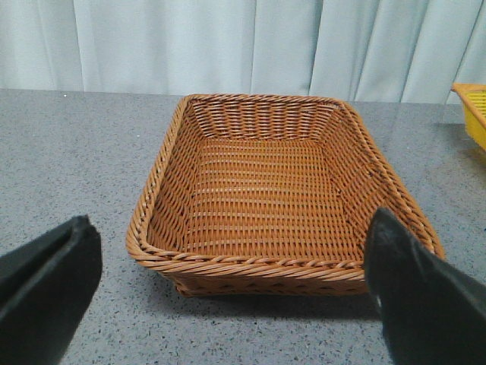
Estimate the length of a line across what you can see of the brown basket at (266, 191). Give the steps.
True size ~ 24.2 cm
Opposite edges: (140, 195), (409, 195)
Size in pixels = 409 - 140 = 269 px
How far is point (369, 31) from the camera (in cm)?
67.3
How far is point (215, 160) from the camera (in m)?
0.491
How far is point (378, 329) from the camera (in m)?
0.295
